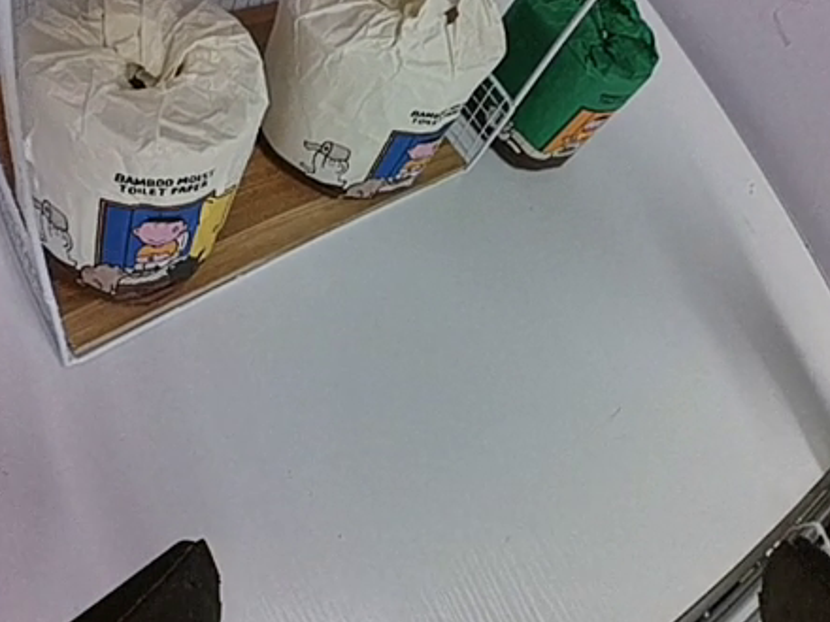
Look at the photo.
On the screen, to get to the bottom board seen at <278, 212>, which vertical direction does the white roll seen at <144, 93> need to take?
=> Down.
Based on the image, should the gripper go right or left to line up with the green roll seen at <606, 61>?
=> Right.
Please say whether the white roll seen at <144, 93> appears left or right of the bottom board seen at <278, 212> in the photo.
=> Left.
